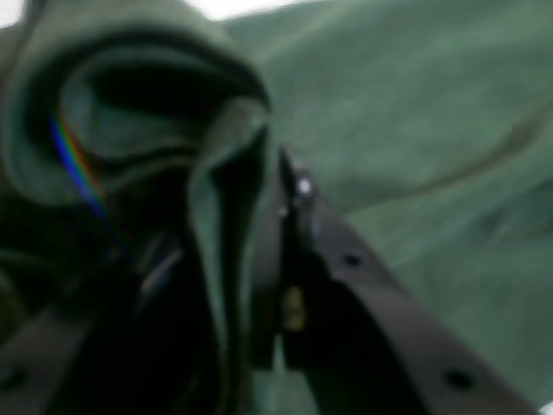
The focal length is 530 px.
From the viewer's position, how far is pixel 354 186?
18.3 cm

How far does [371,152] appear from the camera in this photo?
0.186 metres

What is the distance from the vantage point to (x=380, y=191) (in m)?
0.186

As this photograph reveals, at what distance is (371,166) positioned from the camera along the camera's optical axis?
185 mm

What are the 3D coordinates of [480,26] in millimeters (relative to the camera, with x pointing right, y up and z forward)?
(77, 68, 205)

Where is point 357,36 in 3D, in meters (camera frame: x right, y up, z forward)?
(0.028, 0.061, 0.189)

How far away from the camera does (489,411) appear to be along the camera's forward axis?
0.195 ft

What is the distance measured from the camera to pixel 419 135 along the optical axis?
7.58 inches

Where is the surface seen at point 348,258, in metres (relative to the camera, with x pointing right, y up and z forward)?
(0.012, -0.008, 0.088)

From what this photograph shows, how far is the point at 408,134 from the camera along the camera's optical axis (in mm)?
191

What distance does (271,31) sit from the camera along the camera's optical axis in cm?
18.3

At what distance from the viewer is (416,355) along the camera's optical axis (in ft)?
0.221
